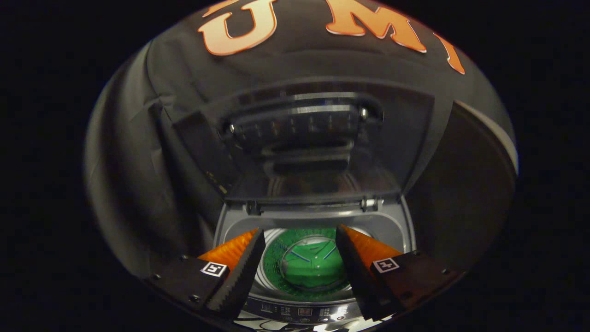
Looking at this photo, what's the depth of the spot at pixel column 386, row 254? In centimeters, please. 8.7
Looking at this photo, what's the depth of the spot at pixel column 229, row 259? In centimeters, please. 8.7
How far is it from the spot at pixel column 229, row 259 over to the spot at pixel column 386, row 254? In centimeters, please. 12.1
